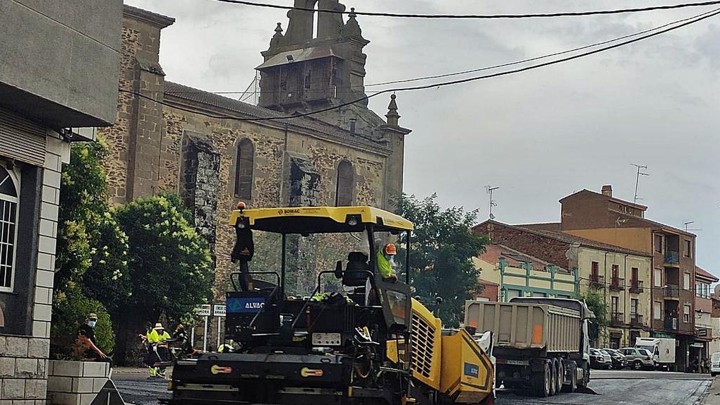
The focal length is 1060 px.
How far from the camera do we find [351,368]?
12102 mm

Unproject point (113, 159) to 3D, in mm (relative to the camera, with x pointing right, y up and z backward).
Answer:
(-10050, 1769, -43233)

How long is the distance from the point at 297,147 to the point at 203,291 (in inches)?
628

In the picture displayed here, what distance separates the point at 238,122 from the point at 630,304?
38917 millimetres

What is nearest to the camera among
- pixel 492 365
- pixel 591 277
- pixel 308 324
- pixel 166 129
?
pixel 308 324

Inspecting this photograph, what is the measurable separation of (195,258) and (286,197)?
14466 millimetres

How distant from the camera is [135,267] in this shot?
36.4 meters

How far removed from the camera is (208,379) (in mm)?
12356

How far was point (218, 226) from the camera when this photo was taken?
158ft

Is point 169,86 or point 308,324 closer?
point 308,324

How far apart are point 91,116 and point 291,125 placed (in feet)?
122

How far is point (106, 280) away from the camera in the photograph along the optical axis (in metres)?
33.5

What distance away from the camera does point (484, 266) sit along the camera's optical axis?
62728mm

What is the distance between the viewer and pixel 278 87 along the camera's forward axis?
220 feet

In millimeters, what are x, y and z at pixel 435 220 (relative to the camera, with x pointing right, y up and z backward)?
(3486, -836, -49346)

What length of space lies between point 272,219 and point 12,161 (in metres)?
3.66

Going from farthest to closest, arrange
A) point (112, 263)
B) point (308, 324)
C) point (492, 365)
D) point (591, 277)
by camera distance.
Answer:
point (591, 277) > point (112, 263) > point (492, 365) > point (308, 324)

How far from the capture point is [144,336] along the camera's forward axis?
112 feet

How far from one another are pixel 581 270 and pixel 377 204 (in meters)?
21.1

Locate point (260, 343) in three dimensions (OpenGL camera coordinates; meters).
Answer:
(-1.24, -1.76, -13.29)

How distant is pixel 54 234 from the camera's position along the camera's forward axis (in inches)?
597

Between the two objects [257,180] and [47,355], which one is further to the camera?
[257,180]

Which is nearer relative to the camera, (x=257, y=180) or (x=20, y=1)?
(x=20, y=1)
